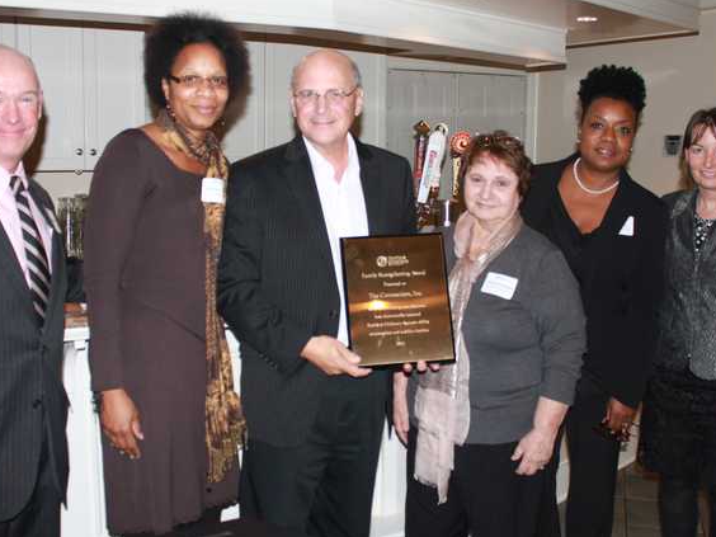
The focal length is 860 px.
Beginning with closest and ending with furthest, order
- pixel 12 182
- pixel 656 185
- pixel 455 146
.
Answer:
pixel 12 182
pixel 455 146
pixel 656 185

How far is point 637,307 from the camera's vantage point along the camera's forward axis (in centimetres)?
270

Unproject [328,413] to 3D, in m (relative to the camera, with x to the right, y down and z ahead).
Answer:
(-0.08, 0.38, 2.24)

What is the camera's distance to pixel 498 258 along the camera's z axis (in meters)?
2.30

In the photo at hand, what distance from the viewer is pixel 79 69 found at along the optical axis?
493cm

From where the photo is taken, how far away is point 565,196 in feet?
9.35

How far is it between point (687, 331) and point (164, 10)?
2821 mm

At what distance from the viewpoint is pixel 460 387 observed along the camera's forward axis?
7.50ft

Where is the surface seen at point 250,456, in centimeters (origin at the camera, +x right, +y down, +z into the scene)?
(-29, 50, 232)

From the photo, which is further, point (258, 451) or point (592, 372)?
point (592, 372)

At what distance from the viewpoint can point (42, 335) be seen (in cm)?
197

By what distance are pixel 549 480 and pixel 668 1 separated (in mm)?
4236

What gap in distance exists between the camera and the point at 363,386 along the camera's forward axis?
2.29 m

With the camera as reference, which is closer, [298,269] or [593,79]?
[298,269]

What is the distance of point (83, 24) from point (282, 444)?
349 centimetres

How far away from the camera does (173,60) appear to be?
2.22m

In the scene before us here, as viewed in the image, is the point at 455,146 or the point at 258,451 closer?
the point at 258,451

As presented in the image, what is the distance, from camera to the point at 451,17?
16.7ft

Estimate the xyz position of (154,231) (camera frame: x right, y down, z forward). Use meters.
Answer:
(-0.50, -0.09, 2.12)

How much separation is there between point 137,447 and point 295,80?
102 cm

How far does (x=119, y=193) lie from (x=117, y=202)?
2cm

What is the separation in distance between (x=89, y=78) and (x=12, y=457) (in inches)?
136

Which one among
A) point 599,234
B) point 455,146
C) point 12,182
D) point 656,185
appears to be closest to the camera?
point 12,182
